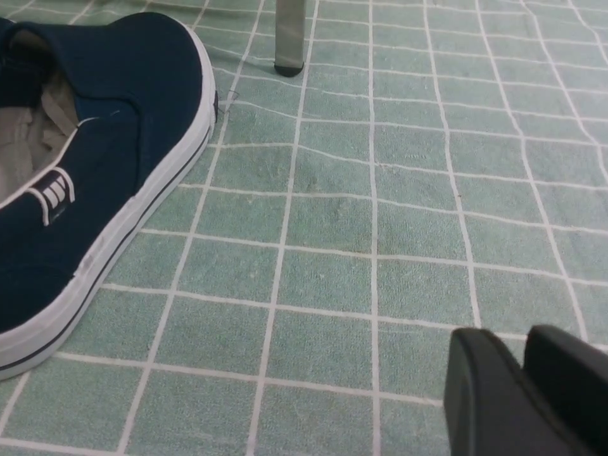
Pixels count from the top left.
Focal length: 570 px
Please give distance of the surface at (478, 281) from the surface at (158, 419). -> 16.7 cm
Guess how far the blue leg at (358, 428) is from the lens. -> Not in this picture
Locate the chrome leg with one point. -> (291, 37)
